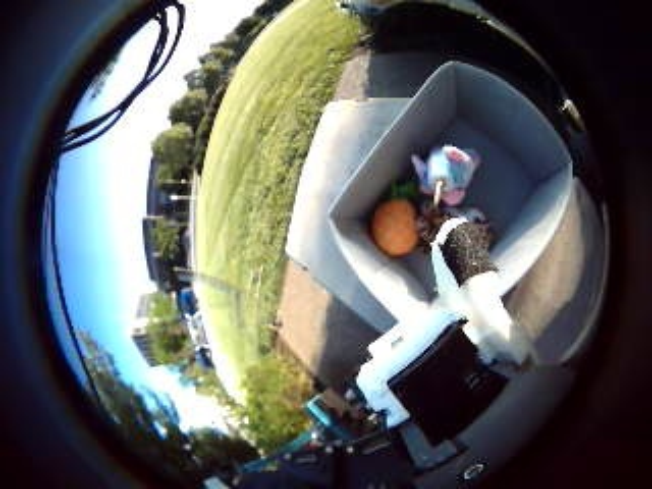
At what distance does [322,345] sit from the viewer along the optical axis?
129.2 centimetres

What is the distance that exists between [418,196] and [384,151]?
0.445 feet

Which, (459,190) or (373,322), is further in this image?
(373,322)

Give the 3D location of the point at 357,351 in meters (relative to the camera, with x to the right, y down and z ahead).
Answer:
(0.255, 0.878, 1.046)

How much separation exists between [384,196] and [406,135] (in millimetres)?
129

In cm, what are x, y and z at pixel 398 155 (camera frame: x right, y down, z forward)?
(11.6, -13.4, 21.3)

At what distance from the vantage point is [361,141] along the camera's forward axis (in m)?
0.366

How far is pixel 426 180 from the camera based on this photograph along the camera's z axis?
0.191m

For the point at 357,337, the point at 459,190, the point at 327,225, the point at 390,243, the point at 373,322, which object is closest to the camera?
the point at 459,190

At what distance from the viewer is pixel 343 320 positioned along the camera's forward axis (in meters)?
1.121

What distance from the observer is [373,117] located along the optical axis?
0.334 meters

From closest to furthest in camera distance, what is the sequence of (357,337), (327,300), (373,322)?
(373,322), (357,337), (327,300)

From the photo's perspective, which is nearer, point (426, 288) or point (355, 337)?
point (426, 288)

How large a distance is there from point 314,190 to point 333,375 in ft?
5.617

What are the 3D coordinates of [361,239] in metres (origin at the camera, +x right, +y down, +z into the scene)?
(0.064, -0.002, 0.269)

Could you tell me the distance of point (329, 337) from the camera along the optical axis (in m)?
1.235

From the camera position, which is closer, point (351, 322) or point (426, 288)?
point (426, 288)

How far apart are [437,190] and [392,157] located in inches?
3.59

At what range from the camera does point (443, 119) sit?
0.186m

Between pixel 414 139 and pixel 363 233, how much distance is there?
18.7cm

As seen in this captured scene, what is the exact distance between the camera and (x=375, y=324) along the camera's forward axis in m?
0.380

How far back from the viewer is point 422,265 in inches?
11.15

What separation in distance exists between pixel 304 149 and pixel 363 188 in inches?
49.71
